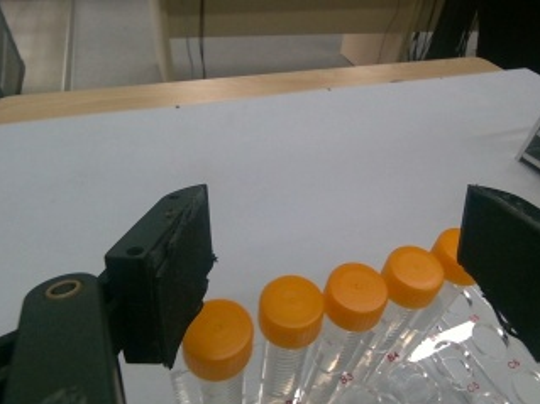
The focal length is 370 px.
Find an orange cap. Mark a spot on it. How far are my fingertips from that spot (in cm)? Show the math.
Where the fingertips would meet: at (330, 209), depth: about 11.2 cm
Orange cap: at (219, 333), depth: about 10.4 cm
Ahead = object depth - fingertip depth = 10.4 - 11.2 = -0.8 cm
Right of the fingertips: about -3.2 cm
Down from the fingertips: about 3.5 cm
Straight-line distance = sqrt(ahead^2 + right^2 + down^2) = sqrt((-0.8)^2 + (-3.2)^2 + 3.5^2) = 4.8 cm
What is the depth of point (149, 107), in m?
0.45
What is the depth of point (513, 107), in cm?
52.2
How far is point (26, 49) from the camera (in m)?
2.03
